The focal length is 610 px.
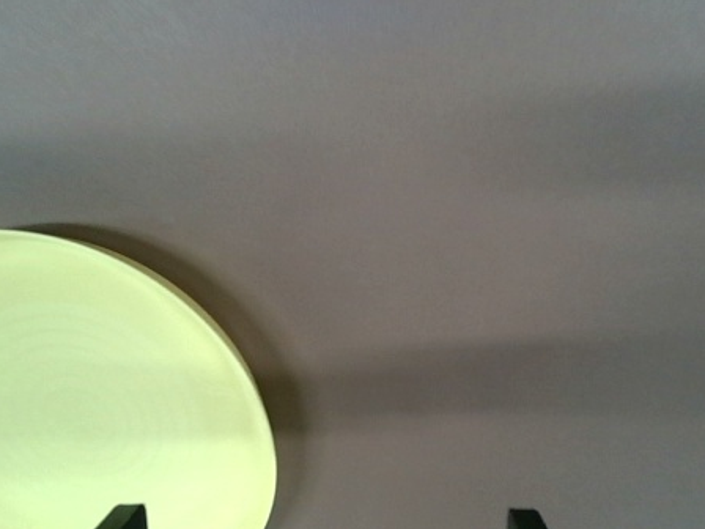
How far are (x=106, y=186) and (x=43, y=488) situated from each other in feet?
0.481

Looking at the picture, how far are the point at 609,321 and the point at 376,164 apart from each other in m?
0.104

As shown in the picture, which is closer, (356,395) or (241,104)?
(241,104)

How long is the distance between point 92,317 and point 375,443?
0.408 feet

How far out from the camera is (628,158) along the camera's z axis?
0.203 meters

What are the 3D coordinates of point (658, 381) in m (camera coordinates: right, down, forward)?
(0.118, 0.045, 0.228)

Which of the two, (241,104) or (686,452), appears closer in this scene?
(241,104)

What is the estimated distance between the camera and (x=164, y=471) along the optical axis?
0.261 m

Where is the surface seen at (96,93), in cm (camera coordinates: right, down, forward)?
(-8.8, -5.9, 21.6)

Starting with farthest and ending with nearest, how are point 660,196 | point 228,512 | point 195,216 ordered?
point 228,512 > point 195,216 > point 660,196

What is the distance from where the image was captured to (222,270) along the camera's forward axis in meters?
0.232

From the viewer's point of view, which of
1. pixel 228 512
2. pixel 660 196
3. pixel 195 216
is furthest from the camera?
pixel 228 512

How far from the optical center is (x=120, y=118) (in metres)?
0.218

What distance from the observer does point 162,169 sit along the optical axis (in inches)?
8.74

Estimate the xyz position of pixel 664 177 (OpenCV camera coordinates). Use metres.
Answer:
(0.106, -0.030, 0.204)

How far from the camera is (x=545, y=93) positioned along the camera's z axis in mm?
200

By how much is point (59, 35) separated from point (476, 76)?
0.458 feet

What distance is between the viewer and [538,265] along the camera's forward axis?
21.8 cm

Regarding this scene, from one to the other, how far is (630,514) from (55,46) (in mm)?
286

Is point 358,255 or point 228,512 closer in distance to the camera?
point 358,255

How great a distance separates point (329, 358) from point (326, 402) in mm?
20

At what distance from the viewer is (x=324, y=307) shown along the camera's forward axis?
0.764 ft

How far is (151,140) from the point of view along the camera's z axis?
0.219 m
